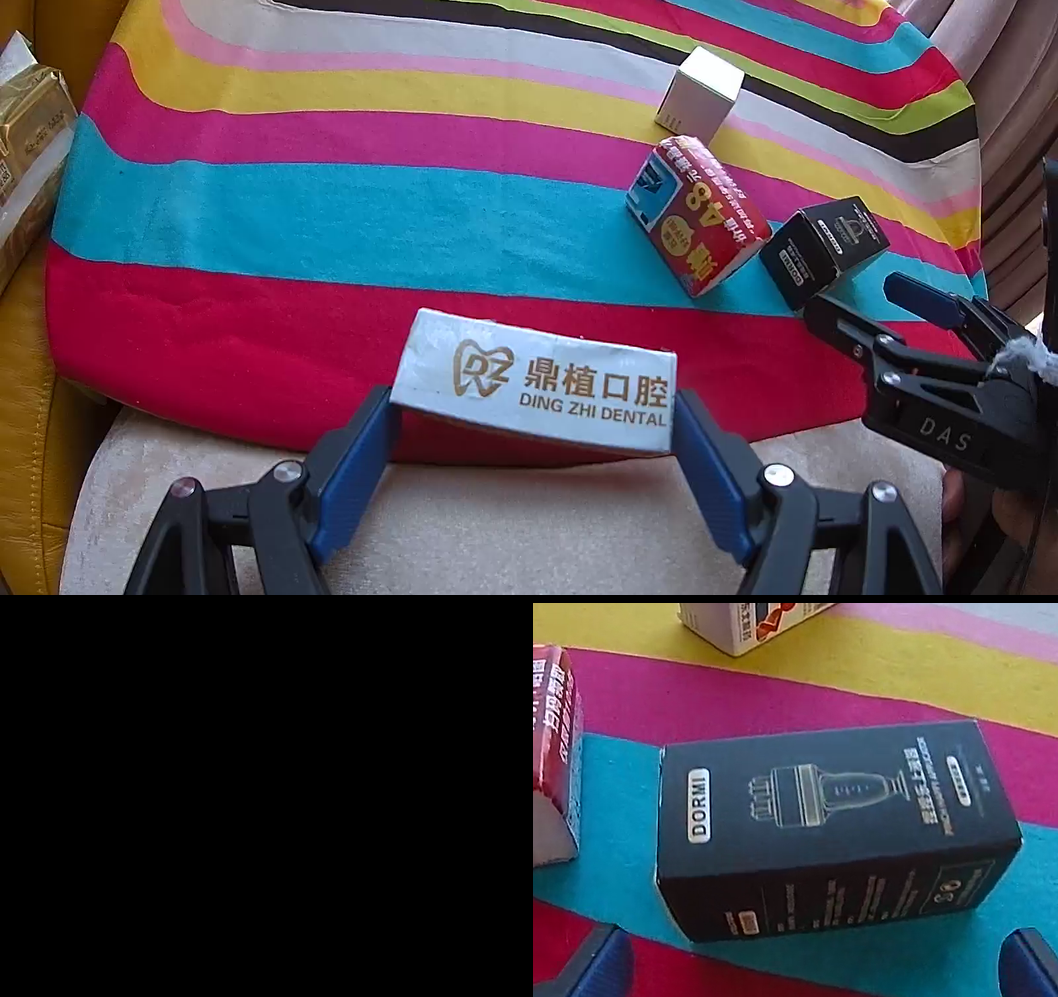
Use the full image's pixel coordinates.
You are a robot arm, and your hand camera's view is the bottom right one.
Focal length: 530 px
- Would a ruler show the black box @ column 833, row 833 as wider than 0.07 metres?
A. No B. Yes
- A. No
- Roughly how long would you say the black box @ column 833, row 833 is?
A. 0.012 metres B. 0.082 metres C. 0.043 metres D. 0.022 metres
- B. 0.082 metres
